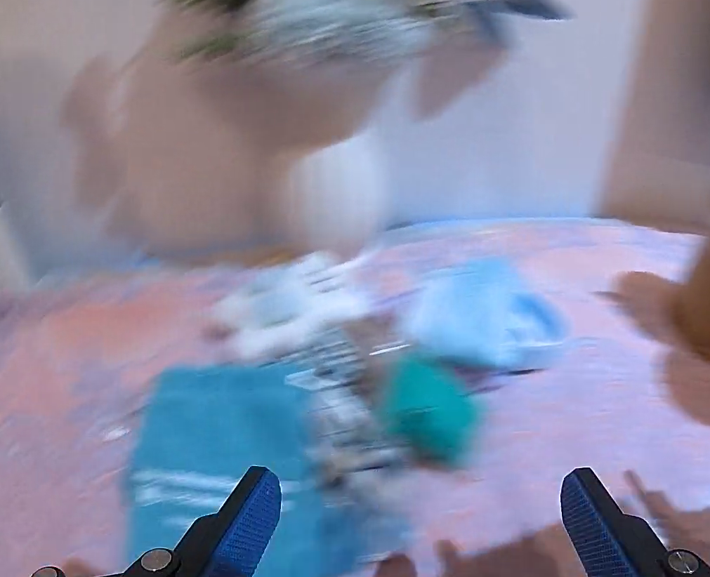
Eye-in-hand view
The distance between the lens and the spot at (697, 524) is 150 millimetres.
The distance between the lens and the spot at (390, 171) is 391 millimetres.
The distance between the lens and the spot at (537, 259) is 344 millimetres.
